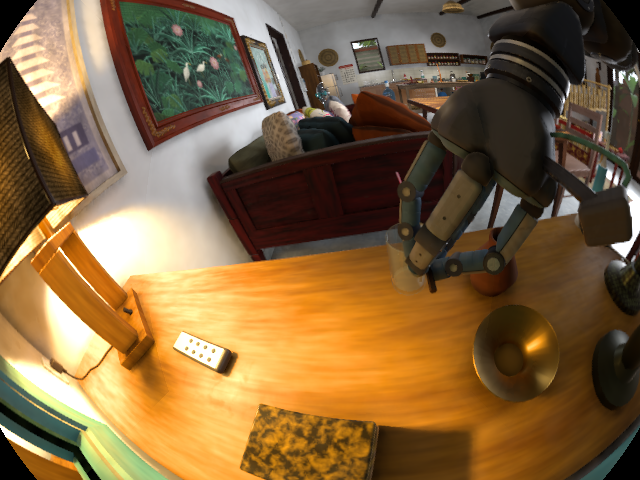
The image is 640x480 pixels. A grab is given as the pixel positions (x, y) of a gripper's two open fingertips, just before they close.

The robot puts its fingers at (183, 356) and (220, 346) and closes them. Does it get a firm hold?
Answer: No

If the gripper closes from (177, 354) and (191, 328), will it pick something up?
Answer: No

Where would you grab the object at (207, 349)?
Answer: [[193, 367], [210, 337]]

